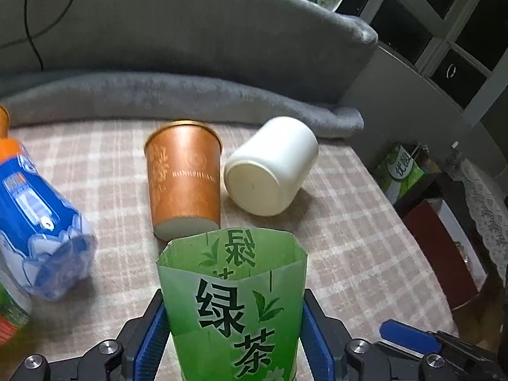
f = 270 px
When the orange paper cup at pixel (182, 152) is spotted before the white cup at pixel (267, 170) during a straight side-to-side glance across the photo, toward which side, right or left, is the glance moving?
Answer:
right
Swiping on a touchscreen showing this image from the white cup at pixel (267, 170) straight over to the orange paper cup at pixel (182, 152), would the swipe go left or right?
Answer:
left
